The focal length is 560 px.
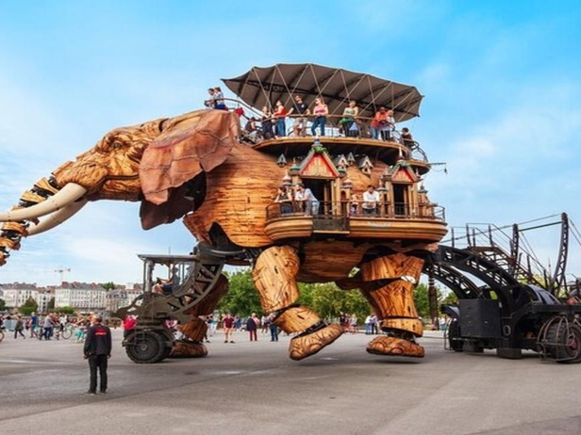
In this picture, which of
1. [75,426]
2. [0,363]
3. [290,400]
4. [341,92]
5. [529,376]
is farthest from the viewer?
[341,92]

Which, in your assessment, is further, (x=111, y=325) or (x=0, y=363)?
(x=111, y=325)

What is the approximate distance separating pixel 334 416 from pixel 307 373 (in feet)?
16.1

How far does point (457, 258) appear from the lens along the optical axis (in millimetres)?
16947

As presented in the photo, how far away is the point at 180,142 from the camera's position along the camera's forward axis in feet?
44.0

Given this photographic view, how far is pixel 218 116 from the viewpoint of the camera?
1380 cm

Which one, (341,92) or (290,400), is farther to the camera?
(341,92)

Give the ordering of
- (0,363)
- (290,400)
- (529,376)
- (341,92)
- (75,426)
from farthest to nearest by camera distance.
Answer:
(341,92) → (0,363) → (529,376) → (290,400) → (75,426)

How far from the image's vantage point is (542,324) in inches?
623

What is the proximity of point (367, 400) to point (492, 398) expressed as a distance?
6.43 ft

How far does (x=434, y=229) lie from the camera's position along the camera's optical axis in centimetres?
1358

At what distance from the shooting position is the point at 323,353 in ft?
59.1

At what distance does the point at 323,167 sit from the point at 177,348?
6.92 m

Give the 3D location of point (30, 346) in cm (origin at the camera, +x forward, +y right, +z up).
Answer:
(2248, -1044, -517)

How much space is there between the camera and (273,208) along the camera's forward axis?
44.3 feet

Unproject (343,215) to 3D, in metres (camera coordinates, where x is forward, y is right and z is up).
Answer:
(13.17, 1.25, 0.06)

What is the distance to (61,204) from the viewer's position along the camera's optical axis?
539 inches

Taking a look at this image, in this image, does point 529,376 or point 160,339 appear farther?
point 160,339

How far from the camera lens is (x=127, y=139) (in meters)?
14.3

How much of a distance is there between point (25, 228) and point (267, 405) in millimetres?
8814

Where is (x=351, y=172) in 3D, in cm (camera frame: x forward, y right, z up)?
(1474, 159, 118)

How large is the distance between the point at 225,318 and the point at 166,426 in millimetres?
20021

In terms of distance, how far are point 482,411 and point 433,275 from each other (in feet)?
34.6
